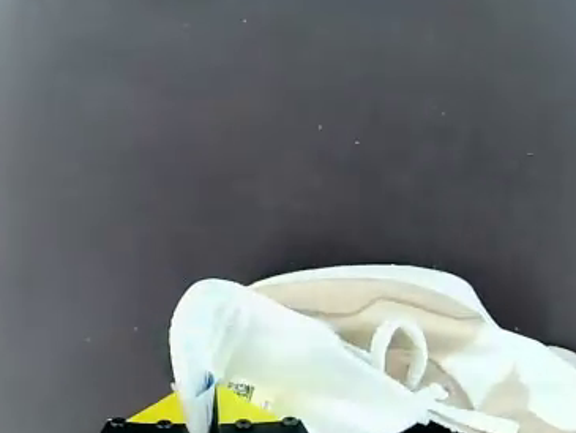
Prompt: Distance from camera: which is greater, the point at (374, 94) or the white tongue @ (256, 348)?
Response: The point at (374, 94).

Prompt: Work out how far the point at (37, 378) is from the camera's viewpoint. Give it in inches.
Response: 7.9 in.

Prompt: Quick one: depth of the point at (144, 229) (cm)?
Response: 18.4 cm.

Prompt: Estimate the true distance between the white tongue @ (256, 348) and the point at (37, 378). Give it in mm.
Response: 229 mm.

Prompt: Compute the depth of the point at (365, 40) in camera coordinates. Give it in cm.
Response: 16.7 cm.

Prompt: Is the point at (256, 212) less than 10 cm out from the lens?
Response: No.

